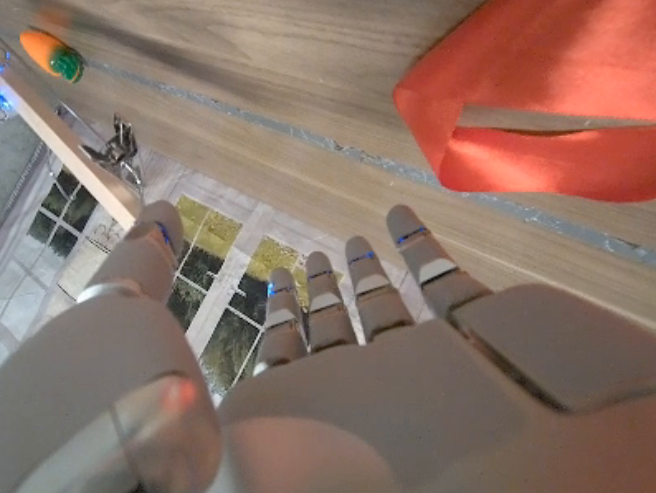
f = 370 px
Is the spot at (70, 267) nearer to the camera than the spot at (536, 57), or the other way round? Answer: the spot at (536, 57)
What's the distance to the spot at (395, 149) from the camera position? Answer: 0.295 m
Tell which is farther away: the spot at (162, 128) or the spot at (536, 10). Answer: the spot at (162, 128)
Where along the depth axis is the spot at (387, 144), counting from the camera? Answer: 0.294 m
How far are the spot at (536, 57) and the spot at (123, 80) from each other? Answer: 0.457 m
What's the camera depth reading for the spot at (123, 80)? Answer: 0.436 m
